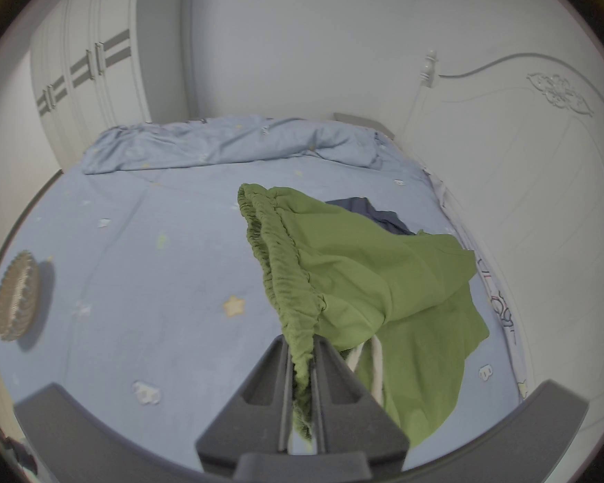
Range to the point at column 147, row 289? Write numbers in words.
twenty-five centimetres
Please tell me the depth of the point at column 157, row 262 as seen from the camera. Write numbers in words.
twenty-eight centimetres
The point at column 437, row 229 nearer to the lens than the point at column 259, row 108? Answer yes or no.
yes
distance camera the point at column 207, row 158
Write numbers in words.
fifty centimetres
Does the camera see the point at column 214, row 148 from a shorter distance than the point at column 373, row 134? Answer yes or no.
yes
